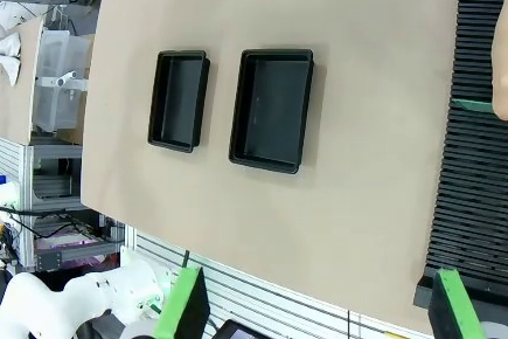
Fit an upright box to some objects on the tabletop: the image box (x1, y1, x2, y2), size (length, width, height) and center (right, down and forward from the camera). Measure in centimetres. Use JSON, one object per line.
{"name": "black plastic tray", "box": [229, 49, 314, 174], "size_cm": [19.0, 13.8, 2.2], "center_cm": [3.1, -9.6, 66.7]}

